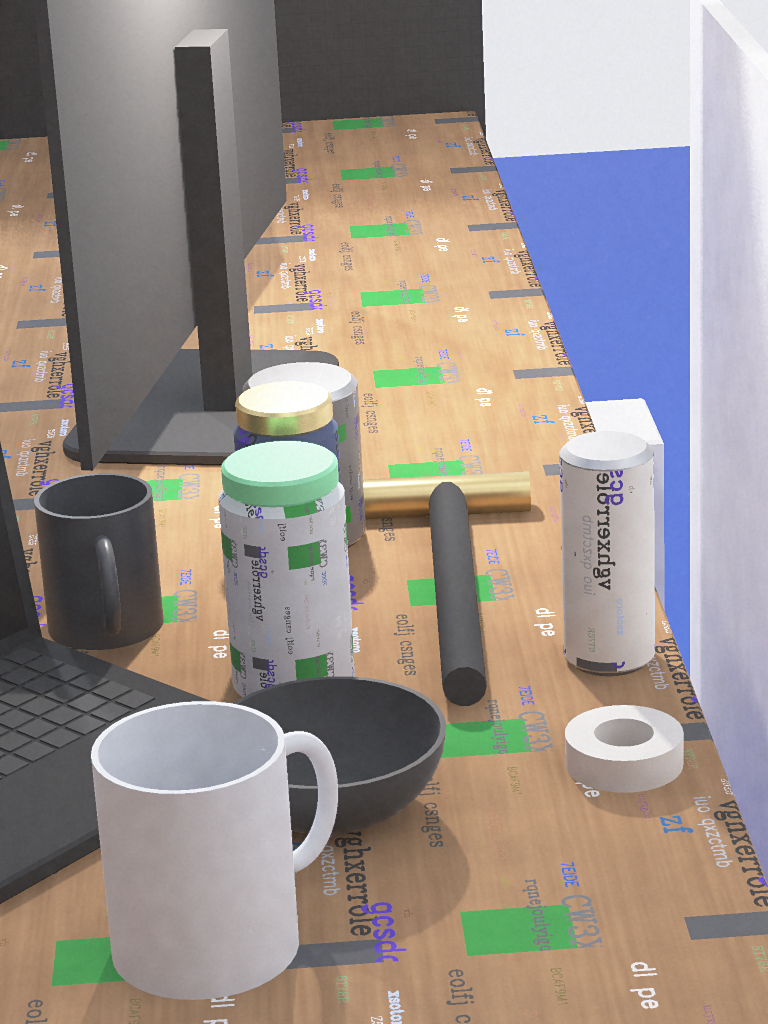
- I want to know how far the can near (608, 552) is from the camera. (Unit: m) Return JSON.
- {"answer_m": 1.43}
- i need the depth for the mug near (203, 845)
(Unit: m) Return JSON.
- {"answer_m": 1.15}
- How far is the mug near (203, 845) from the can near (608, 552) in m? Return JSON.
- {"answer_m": 0.37}
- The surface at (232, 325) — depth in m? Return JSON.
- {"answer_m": 1.84}
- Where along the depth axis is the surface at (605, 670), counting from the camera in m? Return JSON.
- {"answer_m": 1.46}
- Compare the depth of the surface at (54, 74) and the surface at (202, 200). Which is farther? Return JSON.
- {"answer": "surface at (202, 200)"}
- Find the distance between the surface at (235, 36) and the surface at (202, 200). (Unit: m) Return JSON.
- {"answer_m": 0.20}
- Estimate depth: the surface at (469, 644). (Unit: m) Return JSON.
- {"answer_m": 1.45}
